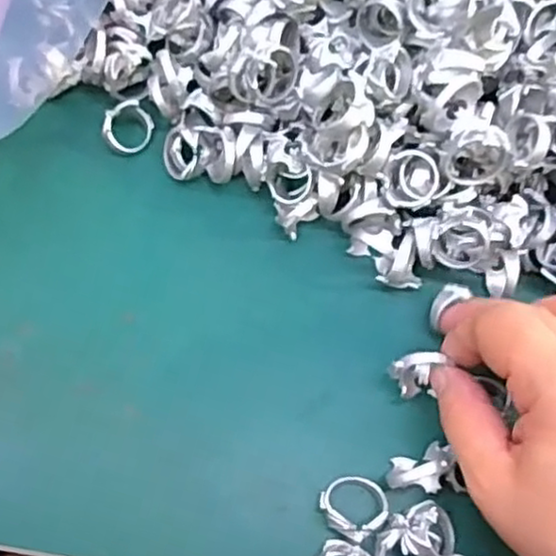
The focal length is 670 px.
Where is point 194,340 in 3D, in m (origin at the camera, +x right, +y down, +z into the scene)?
(-0.038, 0.029, 0.298)

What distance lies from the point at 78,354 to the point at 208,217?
90mm

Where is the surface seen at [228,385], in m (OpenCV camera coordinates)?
(-0.022, 0.048, 0.292)

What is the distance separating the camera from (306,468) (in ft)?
0.920

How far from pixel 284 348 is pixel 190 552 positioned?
0.097m

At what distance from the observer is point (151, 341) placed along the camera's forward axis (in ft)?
0.975

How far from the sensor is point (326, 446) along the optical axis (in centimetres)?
28.6

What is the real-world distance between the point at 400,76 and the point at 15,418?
0.732ft

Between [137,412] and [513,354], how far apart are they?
155 millimetres

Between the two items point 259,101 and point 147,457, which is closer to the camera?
point 147,457

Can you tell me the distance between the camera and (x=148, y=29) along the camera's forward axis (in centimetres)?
34.2

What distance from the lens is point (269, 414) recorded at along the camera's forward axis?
0.946ft

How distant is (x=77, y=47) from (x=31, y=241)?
108 millimetres

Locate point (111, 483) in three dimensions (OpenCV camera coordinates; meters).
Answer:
(-0.072, 0.089, 0.275)

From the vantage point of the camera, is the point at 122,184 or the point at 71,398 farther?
the point at 122,184

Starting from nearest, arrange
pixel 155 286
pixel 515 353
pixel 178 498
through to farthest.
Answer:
pixel 515 353 → pixel 178 498 → pixel 155 286

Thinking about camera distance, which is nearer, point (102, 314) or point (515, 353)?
point (515, 353)

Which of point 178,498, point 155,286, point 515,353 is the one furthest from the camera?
point 155,286

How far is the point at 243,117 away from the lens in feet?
1.058

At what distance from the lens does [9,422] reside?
28.0 centimetres

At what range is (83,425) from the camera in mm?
284

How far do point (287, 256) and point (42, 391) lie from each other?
0.419 feet

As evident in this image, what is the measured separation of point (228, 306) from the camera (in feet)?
0.996
